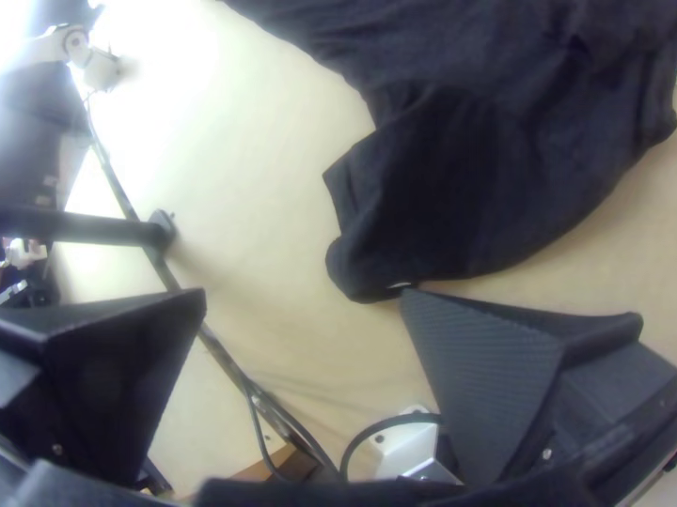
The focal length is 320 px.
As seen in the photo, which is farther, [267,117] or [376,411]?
[267,117]

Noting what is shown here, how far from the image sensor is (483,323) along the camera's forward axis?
0.07 metres

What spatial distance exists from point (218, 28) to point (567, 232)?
0.42 m

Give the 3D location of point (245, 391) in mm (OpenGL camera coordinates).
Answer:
(-84, -134, -280)

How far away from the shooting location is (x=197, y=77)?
1.019 feet

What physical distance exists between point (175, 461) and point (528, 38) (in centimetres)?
61.4

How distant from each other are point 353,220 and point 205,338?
19.2 cm

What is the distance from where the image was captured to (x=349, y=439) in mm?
250

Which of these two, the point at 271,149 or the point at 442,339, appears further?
the point at 271,149

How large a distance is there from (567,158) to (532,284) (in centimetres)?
9.7

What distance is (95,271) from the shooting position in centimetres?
37.8

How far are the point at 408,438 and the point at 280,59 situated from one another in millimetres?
366

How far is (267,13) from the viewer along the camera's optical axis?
0.27 m

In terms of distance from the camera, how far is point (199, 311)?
0.335ft

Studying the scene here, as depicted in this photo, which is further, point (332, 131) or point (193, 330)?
point (332, 131)

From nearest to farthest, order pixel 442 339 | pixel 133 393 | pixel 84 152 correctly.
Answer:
pixel 133 393, pixel 442 339, pixel 84 152

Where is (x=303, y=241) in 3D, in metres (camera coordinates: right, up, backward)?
(-0.029, 0.010, -0.266)

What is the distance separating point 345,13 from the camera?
0.808ft

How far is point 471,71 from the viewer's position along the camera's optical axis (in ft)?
0.70

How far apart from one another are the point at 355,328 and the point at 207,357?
6.37 inches

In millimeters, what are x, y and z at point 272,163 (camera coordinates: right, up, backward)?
(-59, 80, -276)

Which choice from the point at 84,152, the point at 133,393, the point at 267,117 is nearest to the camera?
the point at 133,393

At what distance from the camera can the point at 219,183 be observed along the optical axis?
29.4 centimetres
